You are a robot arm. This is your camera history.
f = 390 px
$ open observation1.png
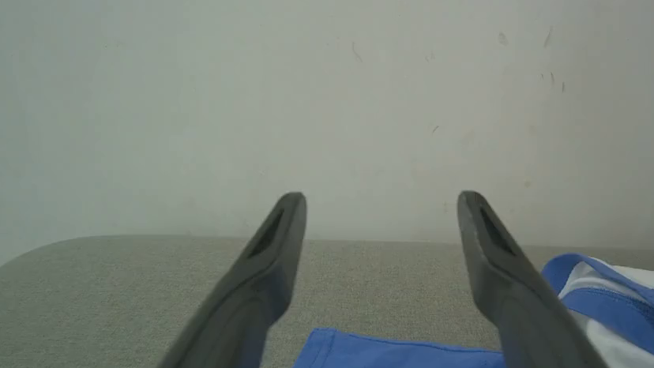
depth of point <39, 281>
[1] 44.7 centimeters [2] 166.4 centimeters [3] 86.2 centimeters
[1] 44.7 centimeters
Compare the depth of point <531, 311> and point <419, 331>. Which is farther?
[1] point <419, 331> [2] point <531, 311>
[1] point <419, 331>
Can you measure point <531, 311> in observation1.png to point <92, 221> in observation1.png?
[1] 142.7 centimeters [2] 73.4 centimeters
[2] 73.4 centimeters
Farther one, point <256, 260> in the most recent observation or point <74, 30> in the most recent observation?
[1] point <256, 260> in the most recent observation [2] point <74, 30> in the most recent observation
[2] point <74, 30> in the most recent observation
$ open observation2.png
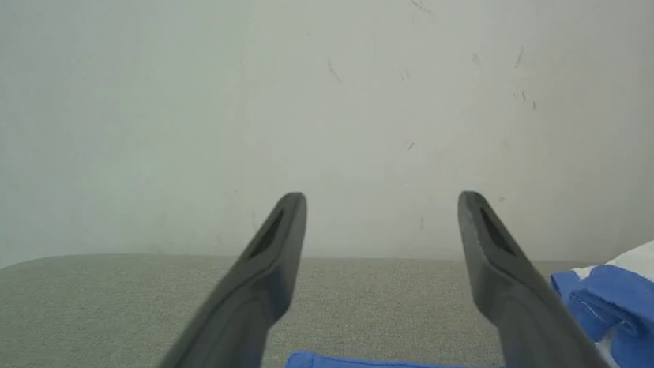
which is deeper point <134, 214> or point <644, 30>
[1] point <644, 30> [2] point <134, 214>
[2] point <134, 214>
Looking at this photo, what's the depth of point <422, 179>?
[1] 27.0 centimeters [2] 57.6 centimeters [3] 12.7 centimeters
[2] 57.6 centimeters
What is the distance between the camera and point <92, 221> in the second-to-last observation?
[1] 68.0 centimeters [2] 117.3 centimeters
[1] 68.0 centimeters
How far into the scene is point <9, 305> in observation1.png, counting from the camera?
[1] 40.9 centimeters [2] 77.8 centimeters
[1] 40.9 centimeters
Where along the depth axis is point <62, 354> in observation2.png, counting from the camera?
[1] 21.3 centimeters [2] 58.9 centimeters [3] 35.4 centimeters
[3] 35.4 centimeters
